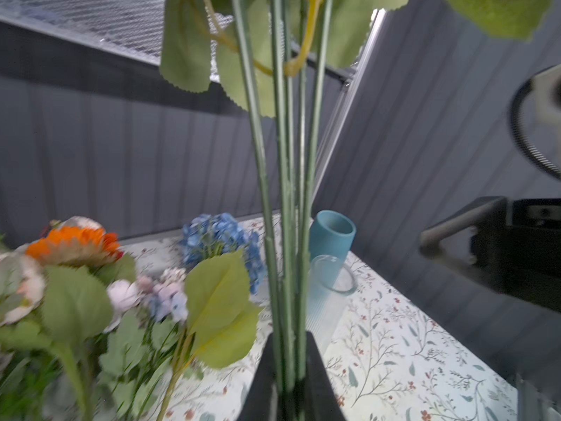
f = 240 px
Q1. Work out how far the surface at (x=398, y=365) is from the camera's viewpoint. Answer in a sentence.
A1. I'd estimate 18.3in.

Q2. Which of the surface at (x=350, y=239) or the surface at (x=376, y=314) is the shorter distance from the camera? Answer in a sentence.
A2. The closer one is the surface at (x=350, y=239).

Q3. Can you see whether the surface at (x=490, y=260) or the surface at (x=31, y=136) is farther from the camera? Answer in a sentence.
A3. The surface at (x=31, y=136) sits farther back.

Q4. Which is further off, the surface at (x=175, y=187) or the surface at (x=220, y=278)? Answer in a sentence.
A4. The farther one is the surface at (x=175, y=187).

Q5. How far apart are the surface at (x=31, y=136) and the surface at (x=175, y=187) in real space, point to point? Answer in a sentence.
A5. I'd say 9.3in.

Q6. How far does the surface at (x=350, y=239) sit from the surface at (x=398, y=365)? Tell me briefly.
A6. Just about 11.2in.

